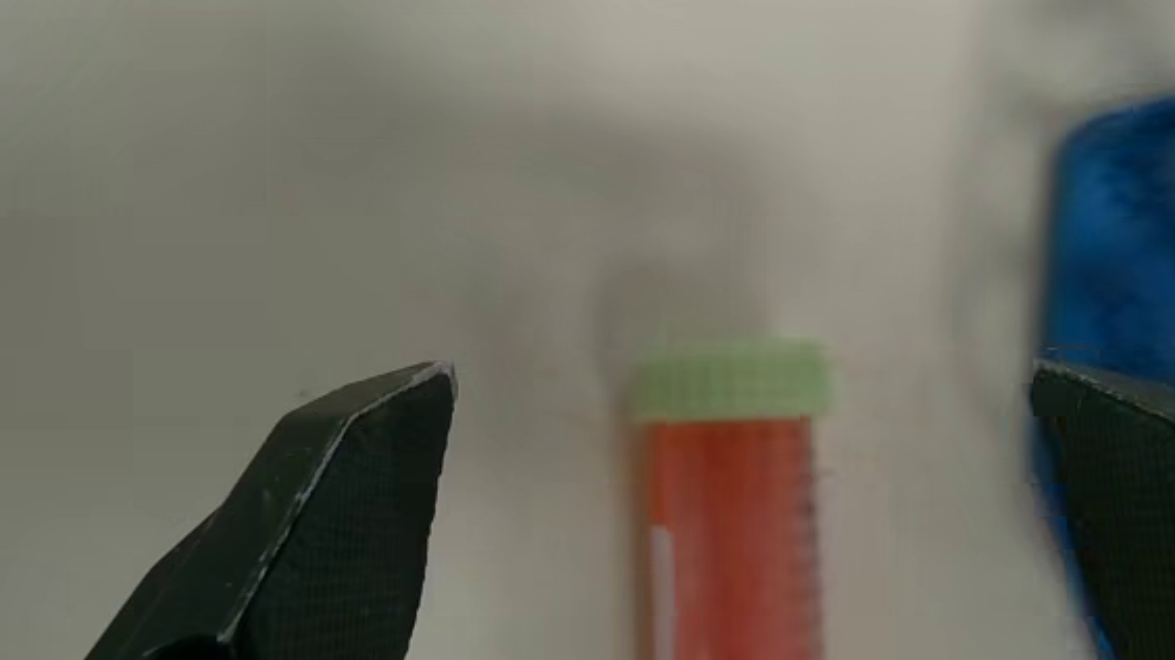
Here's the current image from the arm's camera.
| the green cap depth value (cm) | 13 |
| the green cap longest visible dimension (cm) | 4 |
